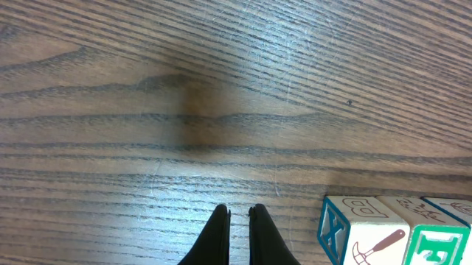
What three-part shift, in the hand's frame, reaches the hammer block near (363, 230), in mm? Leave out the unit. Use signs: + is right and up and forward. [60, -18, 9]
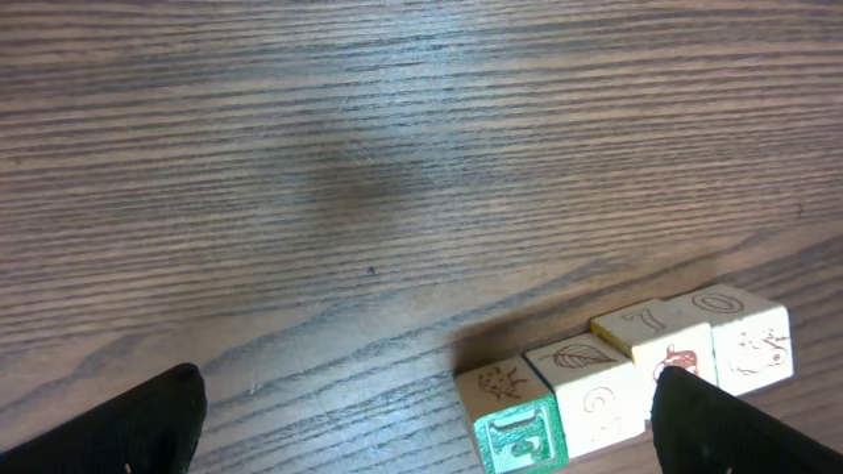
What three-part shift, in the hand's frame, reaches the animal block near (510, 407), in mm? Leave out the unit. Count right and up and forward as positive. [31, -43, 34]
